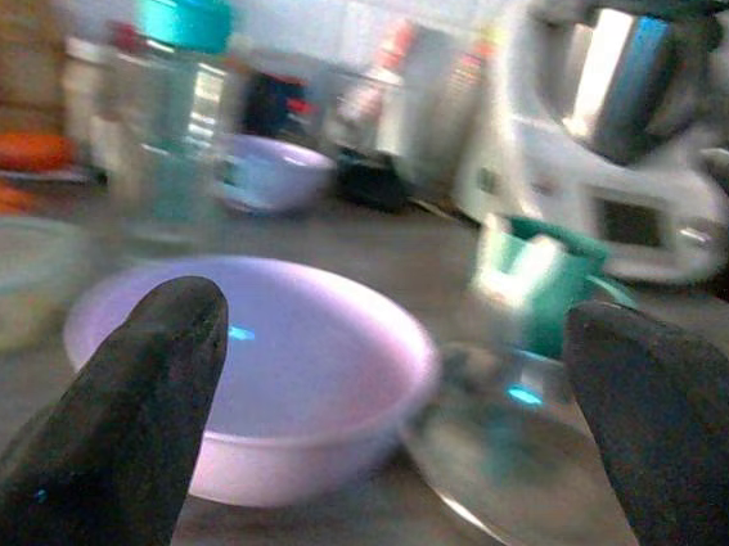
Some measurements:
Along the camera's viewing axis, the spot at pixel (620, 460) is 3.2 in out.
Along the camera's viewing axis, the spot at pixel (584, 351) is 3.7 in out.
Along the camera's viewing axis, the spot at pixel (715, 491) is 2.5 in out.
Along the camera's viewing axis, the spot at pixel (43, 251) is 10.7 in out.
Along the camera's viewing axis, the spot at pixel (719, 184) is 24.9 in out.
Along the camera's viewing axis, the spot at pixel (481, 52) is 27.5 in out.
